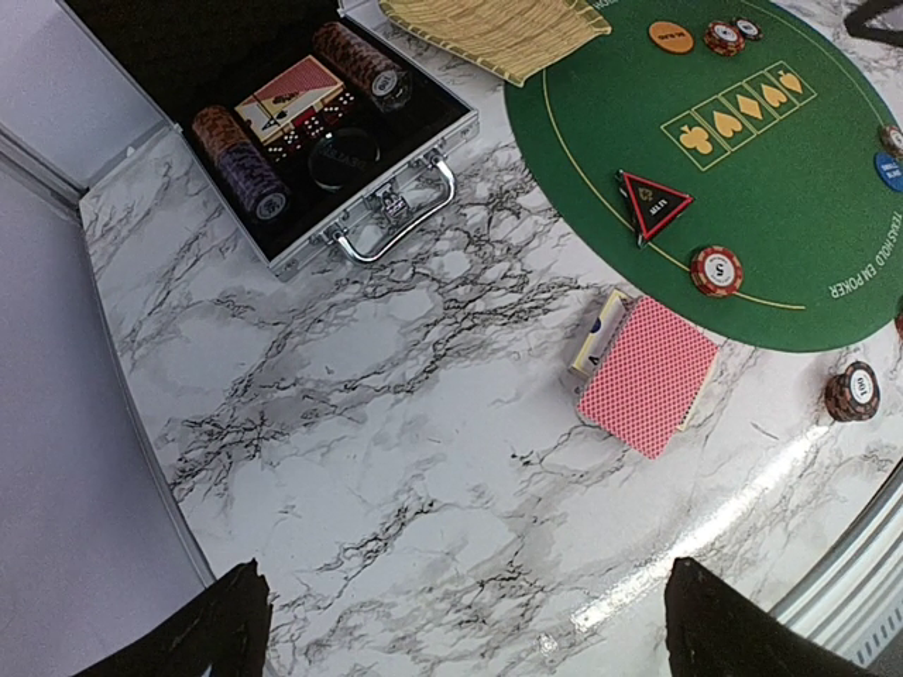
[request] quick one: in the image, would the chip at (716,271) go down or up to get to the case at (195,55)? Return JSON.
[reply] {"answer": "up"}
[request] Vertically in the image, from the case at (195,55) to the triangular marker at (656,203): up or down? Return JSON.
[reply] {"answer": "down"}
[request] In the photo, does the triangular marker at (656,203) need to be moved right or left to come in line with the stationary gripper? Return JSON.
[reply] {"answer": "left"}
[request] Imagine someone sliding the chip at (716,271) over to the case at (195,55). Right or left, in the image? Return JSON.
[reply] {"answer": "left"}
